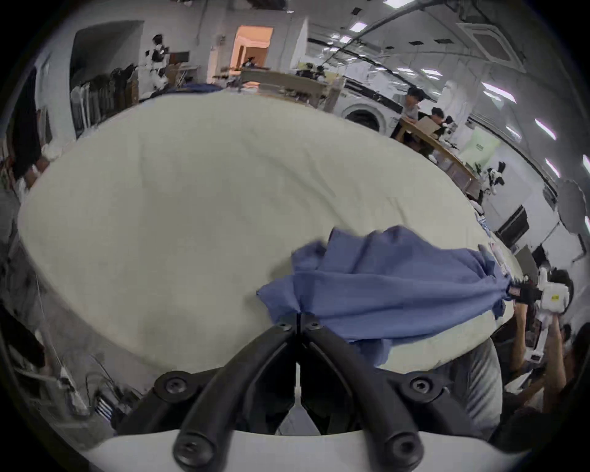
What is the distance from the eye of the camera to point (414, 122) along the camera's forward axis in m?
1.516

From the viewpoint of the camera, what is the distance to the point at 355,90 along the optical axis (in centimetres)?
102.7

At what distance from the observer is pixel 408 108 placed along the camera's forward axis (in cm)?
153.9

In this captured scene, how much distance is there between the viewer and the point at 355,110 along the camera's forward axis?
1173mm

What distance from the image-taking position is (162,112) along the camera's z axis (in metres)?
0.351

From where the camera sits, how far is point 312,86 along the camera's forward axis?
43.57 inches

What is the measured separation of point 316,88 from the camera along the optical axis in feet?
3.697

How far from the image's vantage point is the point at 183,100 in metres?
0.453

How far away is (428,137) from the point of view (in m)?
1.192
